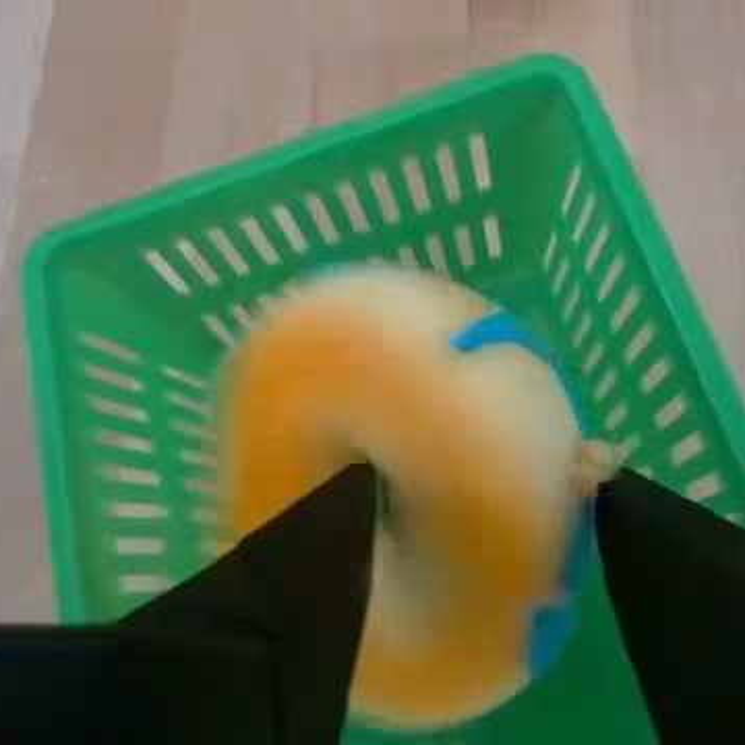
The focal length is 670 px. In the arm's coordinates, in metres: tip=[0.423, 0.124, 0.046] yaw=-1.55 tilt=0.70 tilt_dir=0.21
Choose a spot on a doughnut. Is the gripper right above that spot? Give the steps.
Doughnut: pixel (385, 373)
Spot straight below the gripper: (483, 496)
Offset right in the image ≈ -0.013 m
Offset up in the image ≈ 0.015 m
Image right, in the arm's axes = (cos(yaw), sin(yaw)) = (cos(-1.55), sin(-1.55)) = (0.021, -1.000)
Image up, in the arm's axes = (-sin(yaw), cos(yaw)) = (1.000, 0.021)
Move = offset right × image right + offset up × image up = -0.013 × (0.021, -1.000) + 0.015 × (1.000, 0.021) = (0.015, 0.013) m
New position = tip + move = (0.423, 0.124) + (0.015, 0.013) = (0.438, 0.137) m
Distance to move = √(0.015² + 0.013²) = 0.01985 m
Lined up (within 0.02 m)? 0.01985 < 0.02, so yes
